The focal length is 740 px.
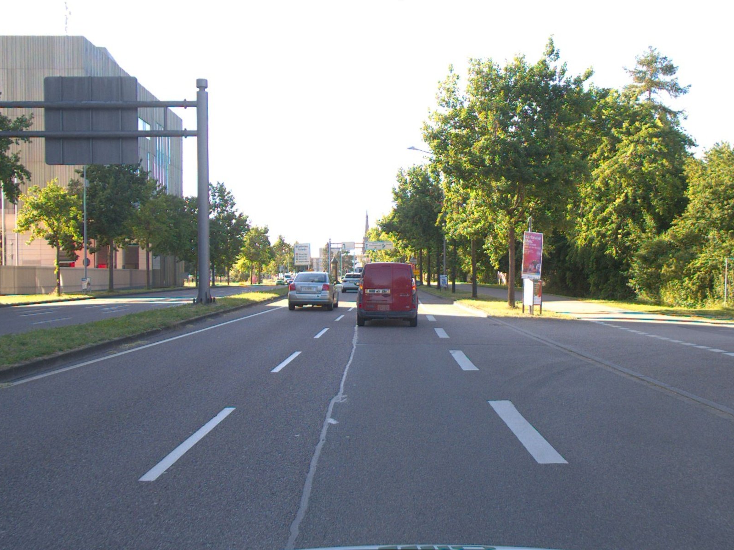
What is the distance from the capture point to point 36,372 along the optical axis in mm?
10938

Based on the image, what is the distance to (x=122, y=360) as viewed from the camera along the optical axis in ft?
41.7

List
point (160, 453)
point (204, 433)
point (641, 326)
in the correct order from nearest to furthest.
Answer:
point (160, 453)
point (204, 433)
point (641, 326)

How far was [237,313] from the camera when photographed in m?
25.9

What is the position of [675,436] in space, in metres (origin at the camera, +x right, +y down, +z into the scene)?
(2.98, 1.49, 7.04)

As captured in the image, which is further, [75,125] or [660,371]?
[75,125]

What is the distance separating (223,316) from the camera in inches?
966

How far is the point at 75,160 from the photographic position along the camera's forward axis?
2696 cm

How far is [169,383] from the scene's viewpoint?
10.2 m

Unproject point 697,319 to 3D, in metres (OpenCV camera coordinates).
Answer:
(10.44, 1.33, 22.96)

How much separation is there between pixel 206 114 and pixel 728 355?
19.3 m

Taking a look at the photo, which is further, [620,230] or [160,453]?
[620,230]

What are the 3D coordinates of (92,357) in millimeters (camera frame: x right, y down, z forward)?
(-4779, 1375, 13157)

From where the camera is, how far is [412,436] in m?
7.02

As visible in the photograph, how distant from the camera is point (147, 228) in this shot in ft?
229

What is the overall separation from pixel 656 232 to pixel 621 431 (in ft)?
108

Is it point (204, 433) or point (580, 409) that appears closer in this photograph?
point (204, 433)

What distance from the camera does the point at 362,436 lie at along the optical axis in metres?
7.12

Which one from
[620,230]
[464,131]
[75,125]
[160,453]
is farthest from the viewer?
[620,230]

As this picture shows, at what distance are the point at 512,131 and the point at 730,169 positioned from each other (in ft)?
35.9

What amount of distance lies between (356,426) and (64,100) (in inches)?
923

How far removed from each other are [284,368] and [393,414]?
4.02 meters

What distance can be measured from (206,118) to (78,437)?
21054mm
